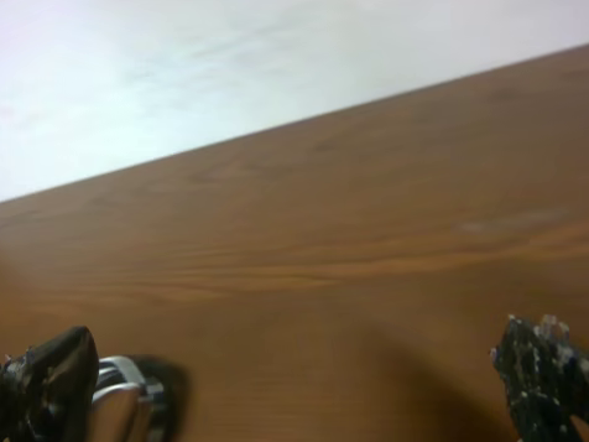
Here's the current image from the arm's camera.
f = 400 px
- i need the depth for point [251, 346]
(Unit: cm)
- 32.0cm
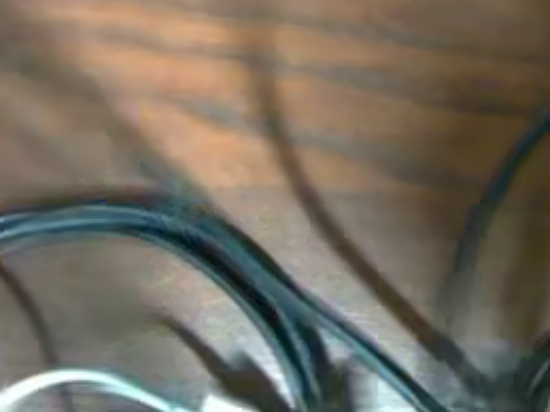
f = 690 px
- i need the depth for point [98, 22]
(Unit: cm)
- 19.5cm
